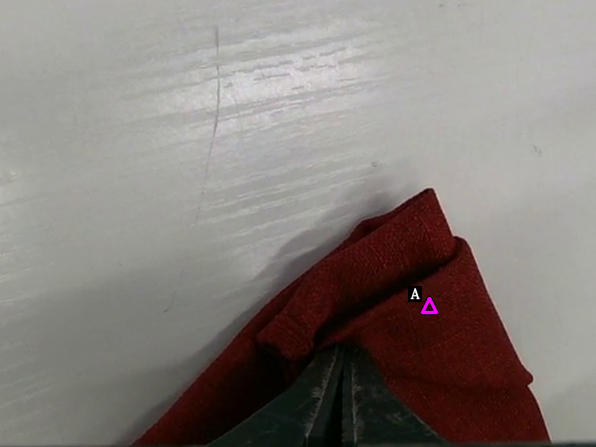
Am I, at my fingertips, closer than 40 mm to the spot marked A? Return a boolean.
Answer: true
